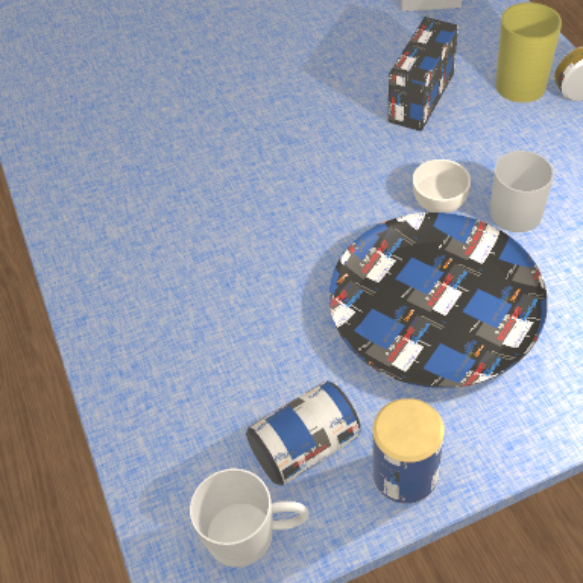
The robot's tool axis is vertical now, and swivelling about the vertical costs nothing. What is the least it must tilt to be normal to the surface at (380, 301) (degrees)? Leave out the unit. 0
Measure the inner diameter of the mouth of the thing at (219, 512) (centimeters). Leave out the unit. 8
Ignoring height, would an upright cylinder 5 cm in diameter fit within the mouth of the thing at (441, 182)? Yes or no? Yes.
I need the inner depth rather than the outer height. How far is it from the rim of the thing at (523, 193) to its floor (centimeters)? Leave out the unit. 8
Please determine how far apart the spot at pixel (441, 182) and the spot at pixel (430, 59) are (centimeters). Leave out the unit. 19
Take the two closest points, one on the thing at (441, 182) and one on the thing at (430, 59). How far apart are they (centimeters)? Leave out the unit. 9
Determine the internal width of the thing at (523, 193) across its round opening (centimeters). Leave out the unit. 7
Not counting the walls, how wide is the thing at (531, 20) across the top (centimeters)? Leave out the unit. 8
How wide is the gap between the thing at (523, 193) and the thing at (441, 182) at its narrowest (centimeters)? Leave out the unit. 3
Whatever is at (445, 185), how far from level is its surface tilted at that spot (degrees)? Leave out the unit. 0
